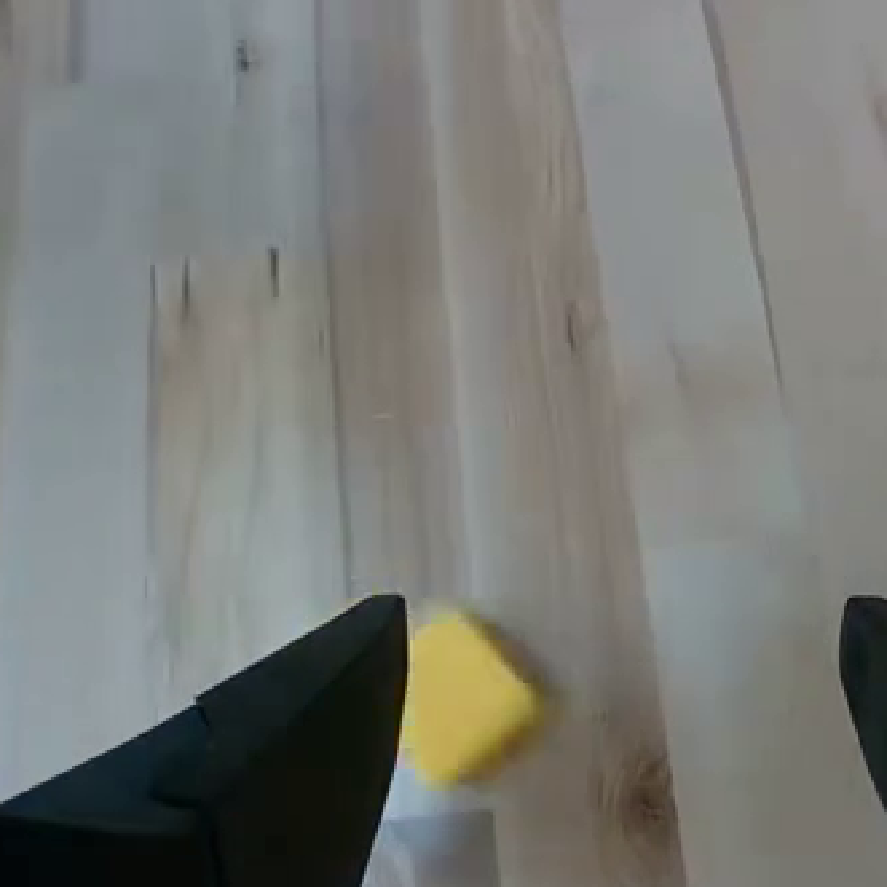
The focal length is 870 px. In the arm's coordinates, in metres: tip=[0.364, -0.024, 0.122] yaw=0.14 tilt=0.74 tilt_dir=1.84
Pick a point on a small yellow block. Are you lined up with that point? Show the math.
Small yellow block: at (475, 706)
Spot straight below the gripper: (651, 734)
Error right in the picture ≈ -0.037 m
Error up in the picture ≈ 0.003 m
Picture right, in the arm's axes = (cos(yaw), sin(yaw)) = (cos(0.14), sin(0.14)) = (0.990, 0.140)
Picture up, in the arm's axes = (-sin(yaw), cos(yaw)) = (-0.140, 0.990)
Move = error right × picture right + error up × picture up = -0.037 × (0.990, 0.140) + 0.003 × (-0.140, 0.990) = (-0.037, -0.002) m
New position = tip + move = (0.364, -0.024) + (-0.037, -0.002) = (0.327, -0.026) m
Length of the move = √((-0.037)² + (-0.002)²) = 0.037 m
Lined up (within 0.02 m)? 0.037 ≥ 0.02, so no
